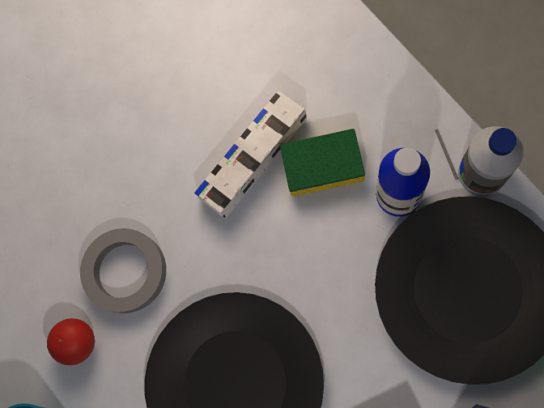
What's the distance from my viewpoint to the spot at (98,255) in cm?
101.7 centimetres.
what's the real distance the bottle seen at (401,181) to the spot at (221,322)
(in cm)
31.2 centimetres.
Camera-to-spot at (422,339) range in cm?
96.0 centimetres.
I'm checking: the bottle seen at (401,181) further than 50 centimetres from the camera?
Yes.
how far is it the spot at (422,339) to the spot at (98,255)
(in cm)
44.7 centimetres.
